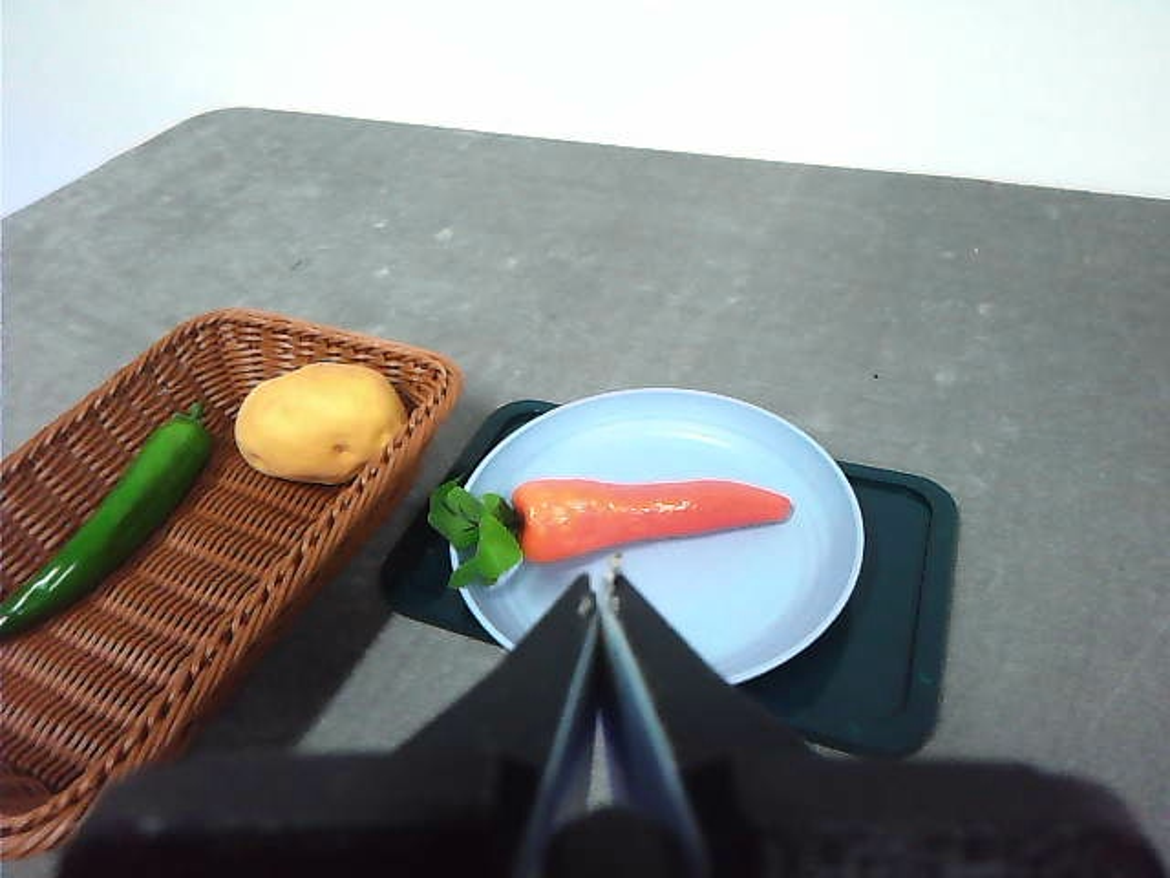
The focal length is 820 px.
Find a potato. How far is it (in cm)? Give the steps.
Pixel: (320, 421)
Edges: (234, 423), (406, 423)
Size in the image = 406 - 234 = 172 px
Real size: about 8.8 cm
Distance from the camera = focal length * real size / size in the image = 820 * 8.8 / 172 = 42.0 cm
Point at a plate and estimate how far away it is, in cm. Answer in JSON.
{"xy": [768, 586], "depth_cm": 39.2}
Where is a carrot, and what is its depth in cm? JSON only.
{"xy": [640, 514], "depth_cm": 39.8}
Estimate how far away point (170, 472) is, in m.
0.434
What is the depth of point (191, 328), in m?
0.491
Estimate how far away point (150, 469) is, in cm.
42.7
